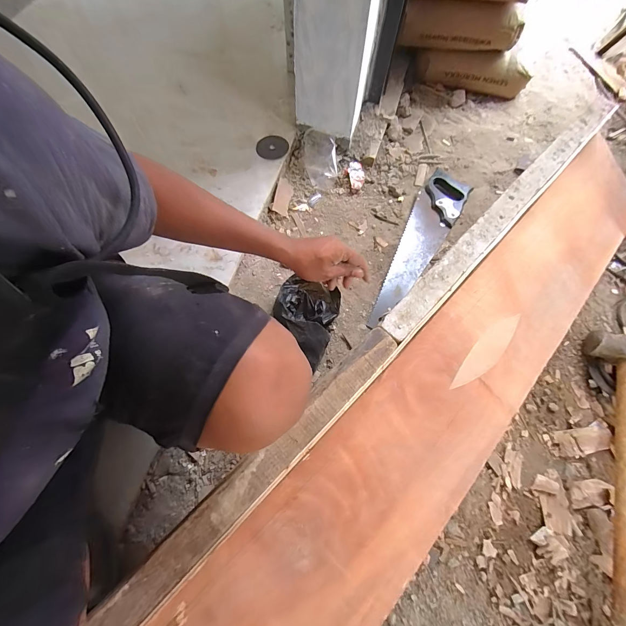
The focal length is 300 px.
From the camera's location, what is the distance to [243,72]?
1064 millimetres

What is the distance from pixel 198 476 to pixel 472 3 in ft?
4.69

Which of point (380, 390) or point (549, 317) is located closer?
point (380, 390)

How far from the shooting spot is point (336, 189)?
84.9 centimetres

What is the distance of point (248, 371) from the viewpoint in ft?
0.79

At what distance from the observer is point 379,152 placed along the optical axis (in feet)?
2.94

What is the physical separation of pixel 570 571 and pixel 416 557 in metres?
0.31

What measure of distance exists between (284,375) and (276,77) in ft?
3.83

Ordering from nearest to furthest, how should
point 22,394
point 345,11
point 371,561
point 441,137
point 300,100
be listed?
point 22,394 < point 371,561 < point 345,11 < point 300,100 < point 441,137

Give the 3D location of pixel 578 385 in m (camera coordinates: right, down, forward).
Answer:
(0.581, 0.158, 0.657)

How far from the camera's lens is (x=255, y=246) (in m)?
0.43

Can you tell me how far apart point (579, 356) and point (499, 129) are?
0.77 meters

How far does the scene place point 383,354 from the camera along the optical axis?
46.7 cm

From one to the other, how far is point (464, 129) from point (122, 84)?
3.522 feet

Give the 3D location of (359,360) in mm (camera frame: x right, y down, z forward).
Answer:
(71, 72, 457)

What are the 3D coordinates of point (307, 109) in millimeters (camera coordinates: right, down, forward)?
(-13, -544, 808)

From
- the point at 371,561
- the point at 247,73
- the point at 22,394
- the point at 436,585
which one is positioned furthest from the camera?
the point at 247,73

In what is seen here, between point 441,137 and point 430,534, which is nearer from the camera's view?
point 430,534

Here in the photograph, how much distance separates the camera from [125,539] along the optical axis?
0.52 metres

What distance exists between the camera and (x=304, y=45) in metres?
0.70

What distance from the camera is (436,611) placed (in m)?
0.50

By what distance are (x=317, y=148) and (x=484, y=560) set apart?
1020mm
